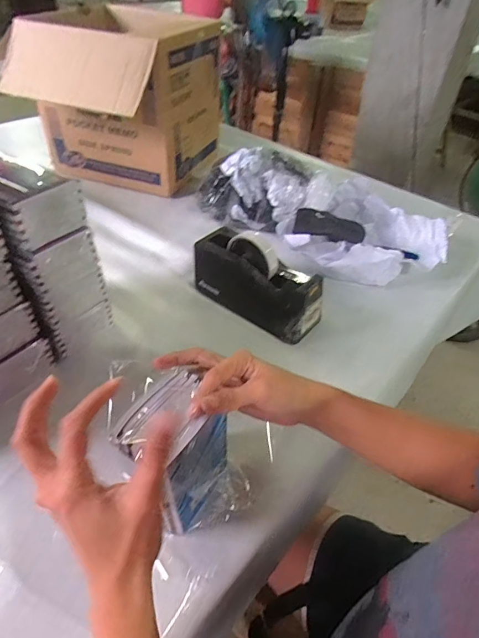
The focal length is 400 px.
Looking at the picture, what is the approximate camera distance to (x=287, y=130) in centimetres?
225.9

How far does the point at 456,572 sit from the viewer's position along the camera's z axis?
10.08 inches

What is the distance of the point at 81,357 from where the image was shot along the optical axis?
1.824 feet

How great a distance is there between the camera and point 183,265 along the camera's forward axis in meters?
0.700

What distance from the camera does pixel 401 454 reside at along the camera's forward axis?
0.381m

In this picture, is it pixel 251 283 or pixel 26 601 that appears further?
pixel 251 283

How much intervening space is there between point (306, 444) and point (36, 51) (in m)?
0.787

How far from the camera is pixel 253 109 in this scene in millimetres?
2360

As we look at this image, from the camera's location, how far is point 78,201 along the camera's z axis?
0.464m

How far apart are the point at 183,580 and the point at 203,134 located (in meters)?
0.855

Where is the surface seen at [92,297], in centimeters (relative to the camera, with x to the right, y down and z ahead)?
(-19.7, -2.9, 54.3)

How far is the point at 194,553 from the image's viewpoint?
0.381 meters

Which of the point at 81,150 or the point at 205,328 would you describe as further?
the point at 81,150

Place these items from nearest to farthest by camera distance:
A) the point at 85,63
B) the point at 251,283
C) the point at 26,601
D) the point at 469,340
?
1. the point at 26,601
2. the point at 251,283
3. the point at 85,63
4. the point at 469,340

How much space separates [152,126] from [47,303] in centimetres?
46.2

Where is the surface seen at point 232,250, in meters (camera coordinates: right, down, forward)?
(-0.010, -0.101, 0.597)

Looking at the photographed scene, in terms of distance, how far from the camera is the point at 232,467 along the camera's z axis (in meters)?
0.440

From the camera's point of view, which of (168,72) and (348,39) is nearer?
(168,72)

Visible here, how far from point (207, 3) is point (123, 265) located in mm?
2132

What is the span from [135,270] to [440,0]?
115.3 centimetres

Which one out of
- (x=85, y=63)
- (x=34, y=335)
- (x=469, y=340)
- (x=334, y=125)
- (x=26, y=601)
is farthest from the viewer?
(x=334, y=125)

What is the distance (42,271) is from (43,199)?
78 millimetres

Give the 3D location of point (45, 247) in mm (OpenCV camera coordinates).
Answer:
(-213, -78, 443)
